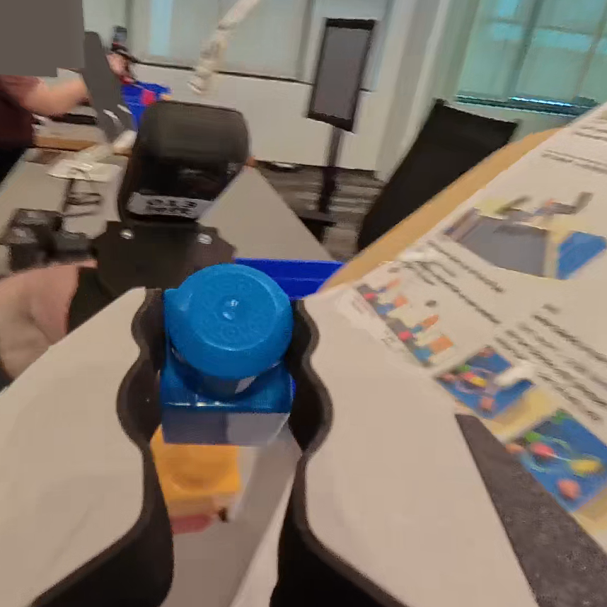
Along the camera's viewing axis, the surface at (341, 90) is 198.7 cm out.
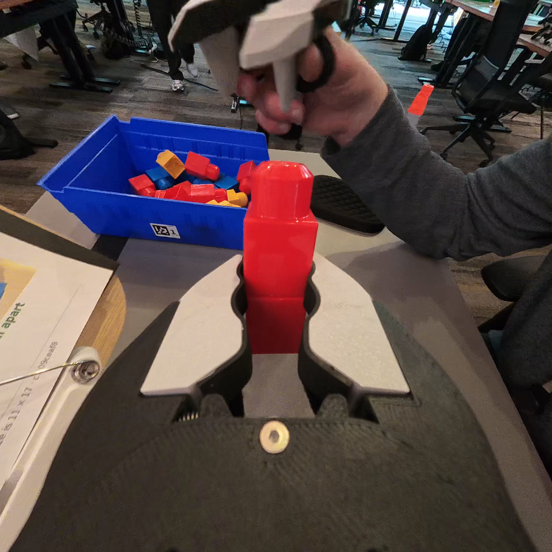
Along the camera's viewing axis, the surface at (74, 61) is 212.8 cm out.
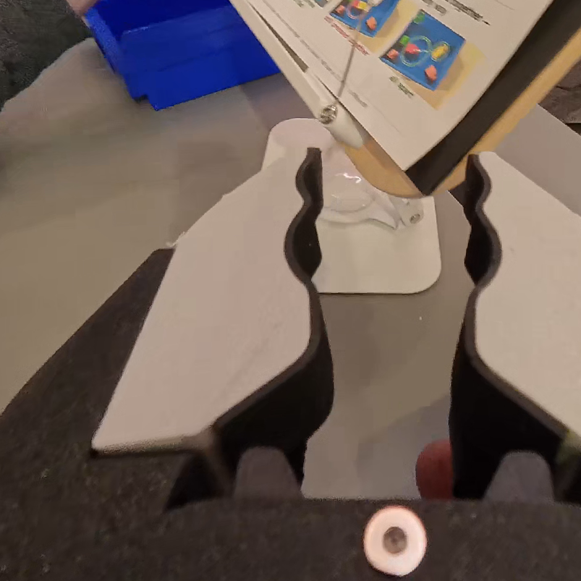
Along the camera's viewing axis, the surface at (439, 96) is 23.0 cm out.
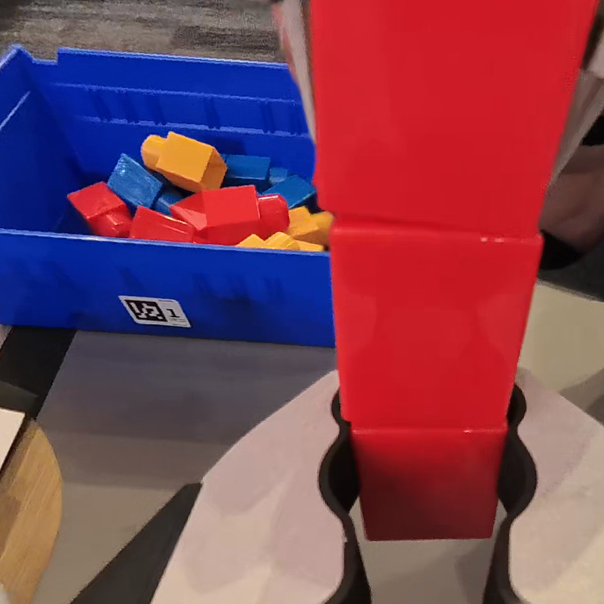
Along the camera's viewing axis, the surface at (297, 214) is 47.1 cm out.
